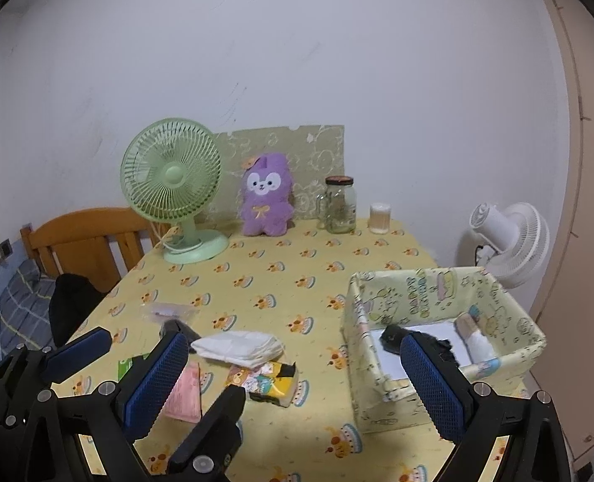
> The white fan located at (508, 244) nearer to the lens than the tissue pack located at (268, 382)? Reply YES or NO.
NO
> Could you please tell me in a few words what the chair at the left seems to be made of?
It seems to be wood
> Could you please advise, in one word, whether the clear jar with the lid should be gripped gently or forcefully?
Gently
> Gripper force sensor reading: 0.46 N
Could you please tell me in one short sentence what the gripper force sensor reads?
The gripper force sensor reads 0.46 N.
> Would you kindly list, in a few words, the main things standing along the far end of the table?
Green fan, purple plush toy, lidded jar, small whitish container
